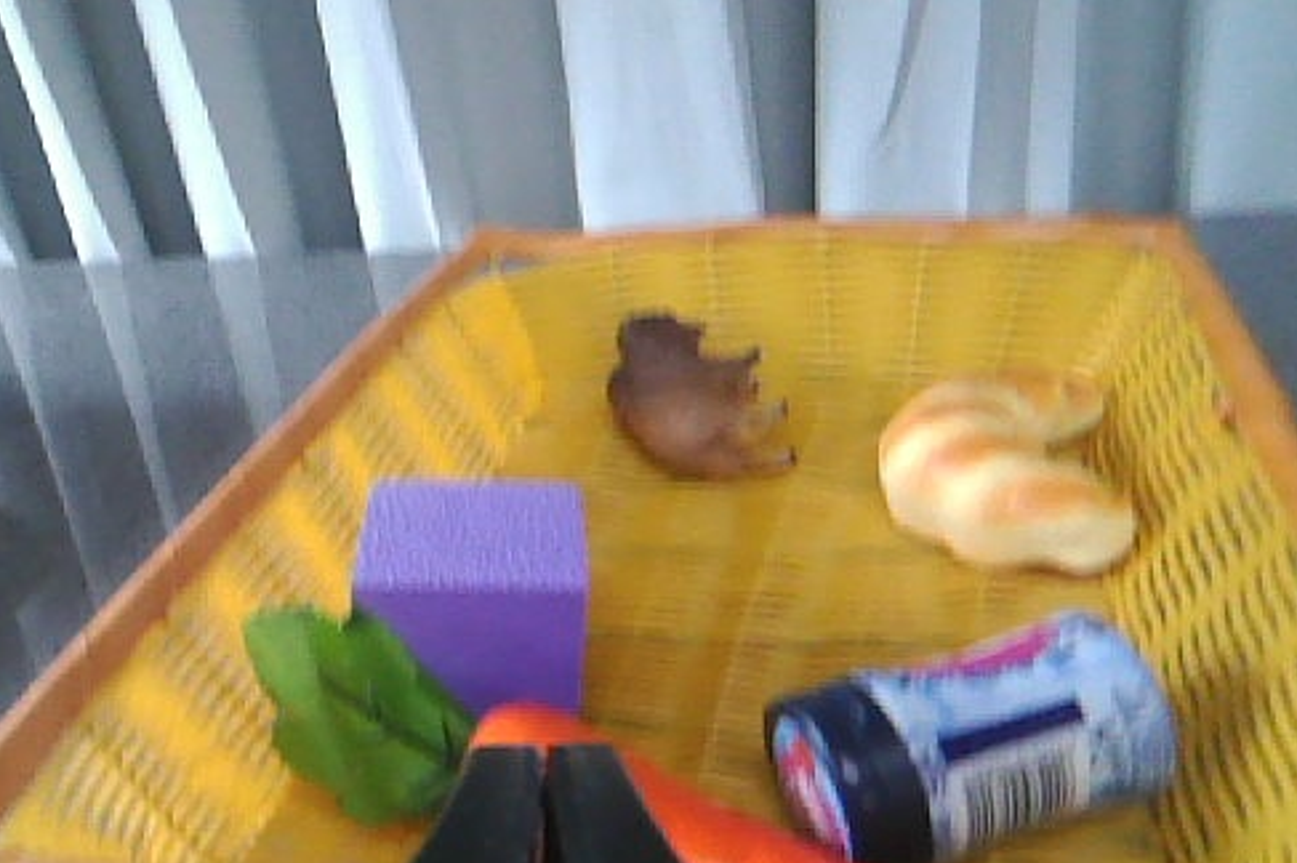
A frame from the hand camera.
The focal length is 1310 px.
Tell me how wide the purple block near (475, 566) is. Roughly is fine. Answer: 6 cm.
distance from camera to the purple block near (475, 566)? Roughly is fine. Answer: 34 cm.
